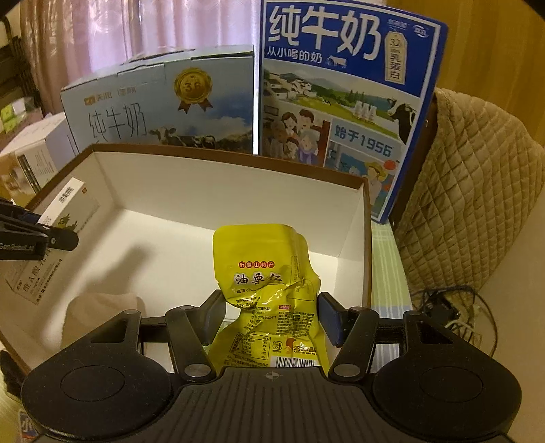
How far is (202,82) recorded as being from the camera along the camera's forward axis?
27.0 cm

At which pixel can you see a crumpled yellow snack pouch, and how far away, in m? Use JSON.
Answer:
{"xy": [262, 273], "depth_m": 0.124}

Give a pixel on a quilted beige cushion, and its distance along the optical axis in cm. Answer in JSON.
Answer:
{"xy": [469, 198], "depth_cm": 40.5}

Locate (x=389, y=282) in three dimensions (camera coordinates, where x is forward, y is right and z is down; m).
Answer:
(0.299, 0.149, 0.059)

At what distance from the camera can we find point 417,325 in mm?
74

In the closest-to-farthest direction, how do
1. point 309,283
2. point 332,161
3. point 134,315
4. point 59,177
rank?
point 134,315 < point 309,283 < point 59,177 < point 332,161

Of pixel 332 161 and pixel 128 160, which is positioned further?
pixel 332 161

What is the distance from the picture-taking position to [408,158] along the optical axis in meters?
0.279

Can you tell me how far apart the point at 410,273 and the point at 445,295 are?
0.209m

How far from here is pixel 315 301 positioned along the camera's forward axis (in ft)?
0.404

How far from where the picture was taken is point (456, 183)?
0.397 m

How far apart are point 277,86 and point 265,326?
329 mm

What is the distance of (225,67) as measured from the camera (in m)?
0.260

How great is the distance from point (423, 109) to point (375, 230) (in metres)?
0.191

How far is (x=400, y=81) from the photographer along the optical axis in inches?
8.71

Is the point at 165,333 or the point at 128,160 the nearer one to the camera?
the point at 165,333

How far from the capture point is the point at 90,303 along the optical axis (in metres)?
0.235

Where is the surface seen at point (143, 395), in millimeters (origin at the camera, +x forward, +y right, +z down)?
(44, -29, 36)

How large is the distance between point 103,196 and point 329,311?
376 mm
